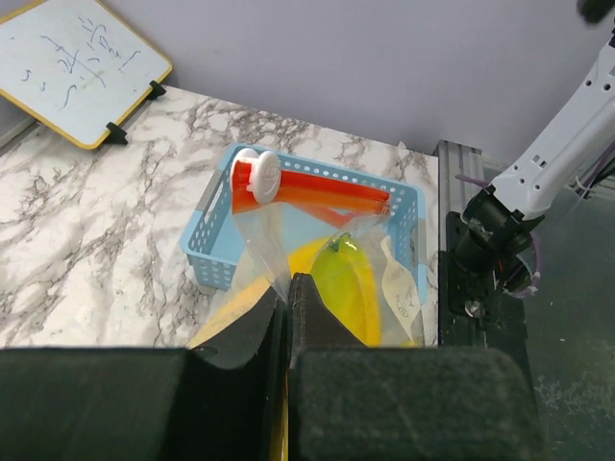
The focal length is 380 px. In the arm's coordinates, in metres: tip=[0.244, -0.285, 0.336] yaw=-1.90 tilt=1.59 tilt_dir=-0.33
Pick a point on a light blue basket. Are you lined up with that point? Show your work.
Light blue basket: pixel (212, 244)
Spot straight below the gripper: (259, 453)
Offset right in the picture ≈ -0.086 m
Offset up in the picture ≈ 0.259 m
Picture right, in the arm's axes = (cos(yaw), sin(yaw)) = (cos(-1.90), sin(-1.90)) = (-0.323, -0.946)
Picture up, in the arm's axes = (-sin(yaw), cos(yaw)) = (0.946, -0.323)
Move = offset right * picture right + offset up * picture up = -0.086 * (-0.323, -0.946) + 0.259 * (0.946, -0.323) = (0.273, -0.002) m
Goal = tip + move = (0.244, -0.285) + (0.273, -0.002) = (0.517, -0.287) m
Length of the move = sqrt(0.273^2 + (-0.002)^2) = 0.273 m
Lined up (within 0.02 m)? 0.273 >= 0.02, so no
